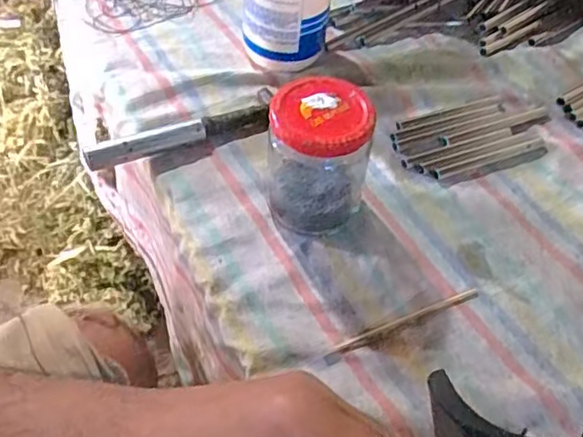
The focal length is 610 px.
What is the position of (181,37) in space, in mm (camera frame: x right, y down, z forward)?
(-101, -167, 564)

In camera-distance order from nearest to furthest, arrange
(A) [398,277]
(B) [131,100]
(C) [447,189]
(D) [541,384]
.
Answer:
(D) [541,384]
(A) [398,277]
(C) [447,189]
(B) [131,100]

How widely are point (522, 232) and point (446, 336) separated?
10.6 centimetres

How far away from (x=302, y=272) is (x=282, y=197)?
0.05m

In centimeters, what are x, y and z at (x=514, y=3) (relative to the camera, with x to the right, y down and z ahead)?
(22.2, -21.4, 60.9)

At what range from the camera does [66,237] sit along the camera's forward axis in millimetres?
986

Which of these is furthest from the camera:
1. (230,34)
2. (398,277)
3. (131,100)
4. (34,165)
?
(34,165)

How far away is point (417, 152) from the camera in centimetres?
47.8

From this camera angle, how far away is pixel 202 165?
18.41 inches

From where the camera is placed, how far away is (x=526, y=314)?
398 millimetres

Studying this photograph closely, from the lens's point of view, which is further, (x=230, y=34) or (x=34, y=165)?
(x=34, y=165)

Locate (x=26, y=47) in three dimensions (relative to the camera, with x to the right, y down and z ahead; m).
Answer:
(-0.465, -0.299, 1.072)

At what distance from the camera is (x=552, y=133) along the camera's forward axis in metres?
0.49

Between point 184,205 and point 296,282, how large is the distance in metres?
0.10

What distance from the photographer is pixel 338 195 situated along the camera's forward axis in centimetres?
41.9

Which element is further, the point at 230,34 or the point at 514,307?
the point at 230,34

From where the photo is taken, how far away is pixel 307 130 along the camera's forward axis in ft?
1.21

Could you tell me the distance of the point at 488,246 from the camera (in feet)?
1.41

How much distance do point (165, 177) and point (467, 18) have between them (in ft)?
1.13

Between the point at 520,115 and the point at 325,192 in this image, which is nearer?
the point at 325,192

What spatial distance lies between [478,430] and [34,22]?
1.11m

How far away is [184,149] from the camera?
47.1 cm

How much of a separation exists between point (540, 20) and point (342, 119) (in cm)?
32.8
